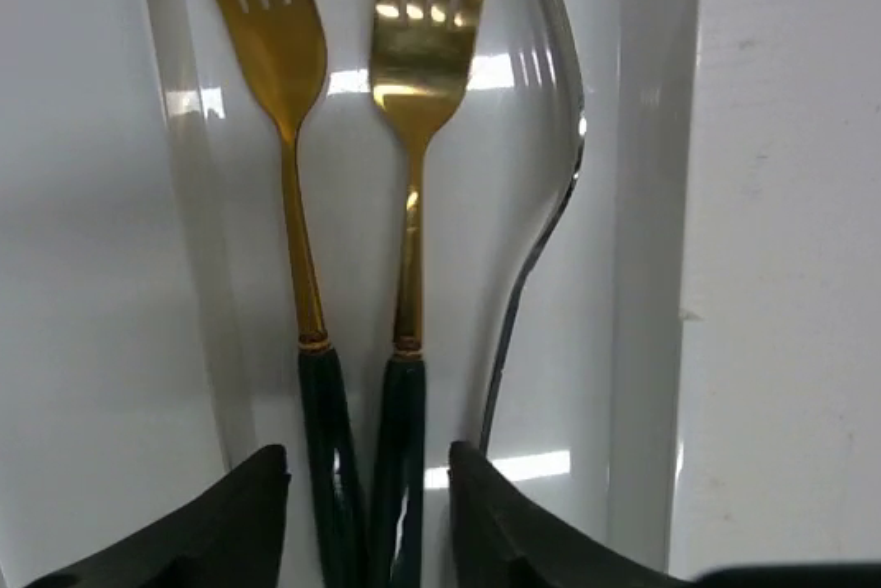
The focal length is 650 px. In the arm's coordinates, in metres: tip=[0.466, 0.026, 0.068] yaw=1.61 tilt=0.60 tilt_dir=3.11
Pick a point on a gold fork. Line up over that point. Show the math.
Gold fork: at (425, 27)
Spot straight below the gripper: (365, 418)
Error right in the image ≈ 0.016 m
Error up in the image ≈ 0.093 m
Image right, in the arm's axes = (cos(yaw), sin(yaw)) = (cos(1.61), sin(1.61)) = (-0.039, 0.999)
Image up, in the arm's axes = (-sin(yaw), cos(yaw)) = (-0.999, -0.039)
Move = error right × image right + error up × image up = 0.016 × (-0.039, 0.999) + 0.093 × (-0.999, -0.039) = (-0.094, 0.012) m
New position = tip + move = (0.466, 0.026) + (-0.094, 0.012) = (0.372, 0.038) m
Length of the move = √((-0.094)² + 0.012²) = 0.095 m
Already lined up (within 0.02 m)? 0.095 ≥ 0.02, so no
